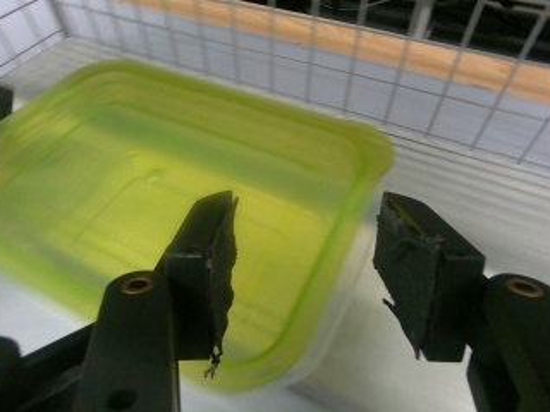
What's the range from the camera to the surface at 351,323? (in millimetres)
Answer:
Depth: 151mm.
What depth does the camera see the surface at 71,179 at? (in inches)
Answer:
Approximately 8.1in.
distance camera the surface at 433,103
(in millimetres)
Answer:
Looks like 213mm.
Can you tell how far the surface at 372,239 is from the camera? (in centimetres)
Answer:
Its depth is about 17.6cm.
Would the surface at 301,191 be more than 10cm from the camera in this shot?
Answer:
yep
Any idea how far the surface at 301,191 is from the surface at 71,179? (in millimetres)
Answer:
They're about 128mm apart.
